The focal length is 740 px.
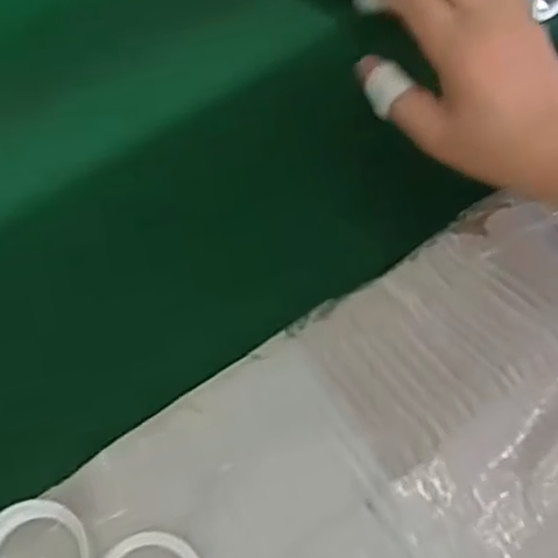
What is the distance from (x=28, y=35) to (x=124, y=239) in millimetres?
168

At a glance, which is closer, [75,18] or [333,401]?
[333,401]

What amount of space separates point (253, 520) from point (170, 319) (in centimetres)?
21.4

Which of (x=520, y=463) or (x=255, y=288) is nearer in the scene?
(x=520, y=463)

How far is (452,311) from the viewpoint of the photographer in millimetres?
411

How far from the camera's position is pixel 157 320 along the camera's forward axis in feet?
1.810

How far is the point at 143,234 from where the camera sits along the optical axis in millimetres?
551

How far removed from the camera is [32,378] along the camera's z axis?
0.527 metres

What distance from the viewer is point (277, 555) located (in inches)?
14.28

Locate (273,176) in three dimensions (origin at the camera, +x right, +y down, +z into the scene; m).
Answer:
(-0.004, -0.076, 0.537)

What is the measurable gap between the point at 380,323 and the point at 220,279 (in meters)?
0.174

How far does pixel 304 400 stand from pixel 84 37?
328 mm

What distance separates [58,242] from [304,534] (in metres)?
0.287

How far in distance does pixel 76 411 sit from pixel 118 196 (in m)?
0.157

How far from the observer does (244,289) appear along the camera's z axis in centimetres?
55.1

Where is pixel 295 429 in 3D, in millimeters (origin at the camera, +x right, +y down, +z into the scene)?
(9, 77, 390)

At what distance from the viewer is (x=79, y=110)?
1.776ft

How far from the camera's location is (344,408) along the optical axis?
0.392m

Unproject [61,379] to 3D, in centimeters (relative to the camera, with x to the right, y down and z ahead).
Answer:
(-15.4, 7.0, 53.3)

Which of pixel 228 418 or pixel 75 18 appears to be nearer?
pixel 228 418

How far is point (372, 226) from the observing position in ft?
1.684
